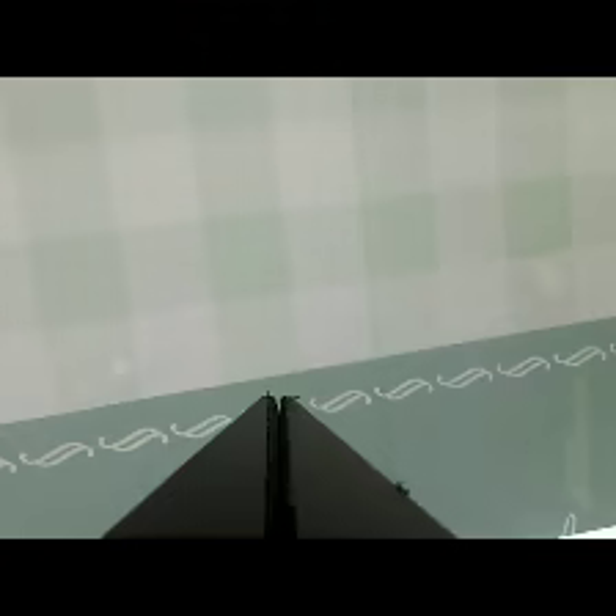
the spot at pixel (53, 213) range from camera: 29 cm
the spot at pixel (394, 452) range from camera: 35 cm
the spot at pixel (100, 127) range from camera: 29 cm
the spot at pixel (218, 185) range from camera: 31 cm
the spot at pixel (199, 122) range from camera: 30 cm
